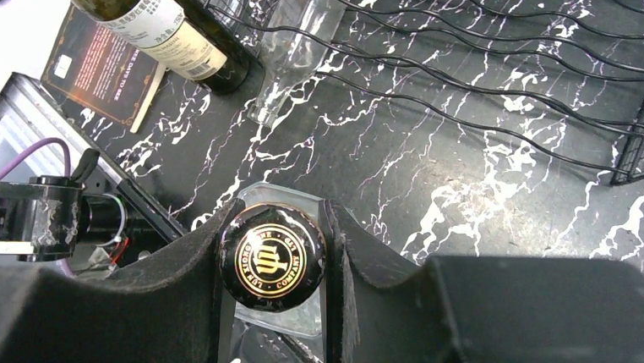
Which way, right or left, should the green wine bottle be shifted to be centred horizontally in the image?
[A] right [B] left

[A]

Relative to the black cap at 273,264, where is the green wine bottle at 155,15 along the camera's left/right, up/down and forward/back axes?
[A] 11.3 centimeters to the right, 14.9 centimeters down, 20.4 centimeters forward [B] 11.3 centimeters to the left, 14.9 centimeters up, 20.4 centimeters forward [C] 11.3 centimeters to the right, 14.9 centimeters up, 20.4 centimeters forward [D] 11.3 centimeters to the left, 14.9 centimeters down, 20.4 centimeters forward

[B]

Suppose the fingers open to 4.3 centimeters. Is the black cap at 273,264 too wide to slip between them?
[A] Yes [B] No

[B]

